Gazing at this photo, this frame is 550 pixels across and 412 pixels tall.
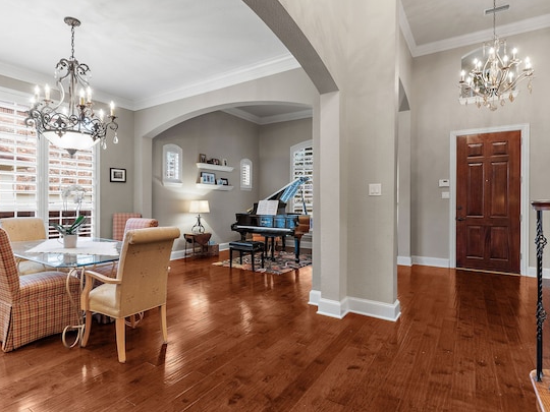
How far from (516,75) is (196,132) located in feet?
18.7

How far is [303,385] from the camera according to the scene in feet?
6.87

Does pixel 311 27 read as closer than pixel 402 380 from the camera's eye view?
No

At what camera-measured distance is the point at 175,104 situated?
5.32 m

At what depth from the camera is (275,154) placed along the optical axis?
858cm

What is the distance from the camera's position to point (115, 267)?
3.11 metres

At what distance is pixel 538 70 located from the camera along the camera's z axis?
504cm

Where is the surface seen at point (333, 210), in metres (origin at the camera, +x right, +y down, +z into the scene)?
(0.62, 0.04, 3.41)

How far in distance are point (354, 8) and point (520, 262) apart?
4627 mm

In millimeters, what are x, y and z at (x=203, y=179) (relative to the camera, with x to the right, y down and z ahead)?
(-1629, -596, 6995)

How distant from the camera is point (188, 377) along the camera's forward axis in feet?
6.97

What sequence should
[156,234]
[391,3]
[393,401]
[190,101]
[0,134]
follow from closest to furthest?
[393,401] → [156,234] → [391,3] → [0,134] → [190,101]

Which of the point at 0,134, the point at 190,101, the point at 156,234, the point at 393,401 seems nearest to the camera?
the point at 393,401

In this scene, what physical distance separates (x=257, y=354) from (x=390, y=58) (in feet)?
10.3

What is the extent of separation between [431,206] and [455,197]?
40 cm

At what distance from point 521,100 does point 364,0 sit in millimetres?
3323

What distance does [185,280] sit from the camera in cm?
470

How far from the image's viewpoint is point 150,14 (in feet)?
10.3

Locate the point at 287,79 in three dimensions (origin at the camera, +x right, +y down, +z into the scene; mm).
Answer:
(160, -1681, 4213)

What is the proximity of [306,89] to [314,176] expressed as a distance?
3.94 ft

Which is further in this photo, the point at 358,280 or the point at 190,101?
the point at 190,101

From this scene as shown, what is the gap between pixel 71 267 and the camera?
2.36 meters

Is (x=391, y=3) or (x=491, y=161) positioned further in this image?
(x=491, y=161)
